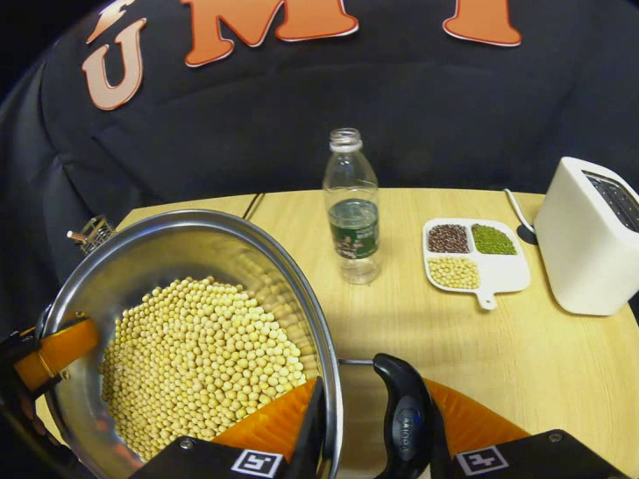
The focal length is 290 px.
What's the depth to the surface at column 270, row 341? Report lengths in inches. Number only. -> 6.9
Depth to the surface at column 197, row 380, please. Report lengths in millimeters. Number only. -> 160
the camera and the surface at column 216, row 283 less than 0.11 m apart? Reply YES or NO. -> NO
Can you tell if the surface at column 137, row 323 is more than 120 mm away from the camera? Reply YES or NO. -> YES
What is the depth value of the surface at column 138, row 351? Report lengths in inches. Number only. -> 7.2
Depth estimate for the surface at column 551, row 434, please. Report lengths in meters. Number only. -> 0.044
